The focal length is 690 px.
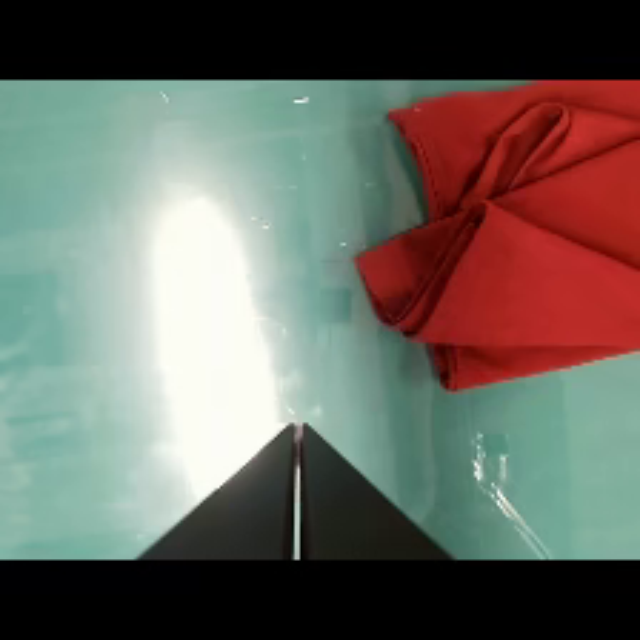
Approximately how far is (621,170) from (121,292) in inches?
12.61

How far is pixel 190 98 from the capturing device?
43.0 centimetres

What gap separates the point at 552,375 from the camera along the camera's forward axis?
0.452 m

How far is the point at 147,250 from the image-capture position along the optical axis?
440 millimetres

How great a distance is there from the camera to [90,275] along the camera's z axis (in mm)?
443

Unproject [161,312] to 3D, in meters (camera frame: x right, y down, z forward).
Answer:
(-0.089, -0.012, 0.445)

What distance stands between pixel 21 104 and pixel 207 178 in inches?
4.91

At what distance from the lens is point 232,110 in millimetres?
430

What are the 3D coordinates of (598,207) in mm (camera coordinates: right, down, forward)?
(184, -76, 420)

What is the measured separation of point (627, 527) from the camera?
47.3cm

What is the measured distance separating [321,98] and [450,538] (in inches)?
12.01

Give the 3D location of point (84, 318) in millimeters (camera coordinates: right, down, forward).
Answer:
(-139, -8, 446)

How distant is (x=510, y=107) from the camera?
419 millimetres

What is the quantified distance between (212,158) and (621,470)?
343mm

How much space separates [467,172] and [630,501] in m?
0.252

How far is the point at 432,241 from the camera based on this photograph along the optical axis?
1.354 ft

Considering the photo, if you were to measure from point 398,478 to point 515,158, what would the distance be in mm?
221

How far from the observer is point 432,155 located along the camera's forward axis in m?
0.422
